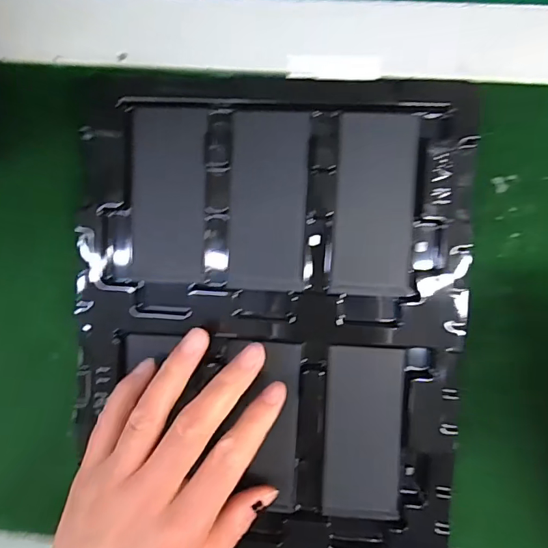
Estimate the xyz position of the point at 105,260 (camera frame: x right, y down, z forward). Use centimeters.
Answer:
(-9.9, -0.8, 26.5)

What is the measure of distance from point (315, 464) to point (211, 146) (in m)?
0.191

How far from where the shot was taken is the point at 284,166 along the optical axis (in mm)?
251

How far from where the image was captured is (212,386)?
228 mm

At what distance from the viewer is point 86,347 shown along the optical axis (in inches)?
10.39

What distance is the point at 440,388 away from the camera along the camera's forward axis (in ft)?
0.827

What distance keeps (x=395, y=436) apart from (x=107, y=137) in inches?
9.33

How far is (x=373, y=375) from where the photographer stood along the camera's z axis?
25.7cm

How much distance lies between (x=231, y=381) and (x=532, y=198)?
0.193 meters

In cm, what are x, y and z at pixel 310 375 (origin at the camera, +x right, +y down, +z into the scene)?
(2.1, 5.9, 26.1)

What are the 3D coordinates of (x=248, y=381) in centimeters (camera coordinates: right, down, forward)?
(-1.3, 5.5, 23.1)

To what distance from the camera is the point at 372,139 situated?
0.804ft

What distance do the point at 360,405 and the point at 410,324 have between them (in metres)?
0.054

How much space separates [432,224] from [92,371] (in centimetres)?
21.1

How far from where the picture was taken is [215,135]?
0.824 feet

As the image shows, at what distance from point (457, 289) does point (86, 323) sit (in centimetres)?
21.3

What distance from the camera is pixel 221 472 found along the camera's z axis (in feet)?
0.736

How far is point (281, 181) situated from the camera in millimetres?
252
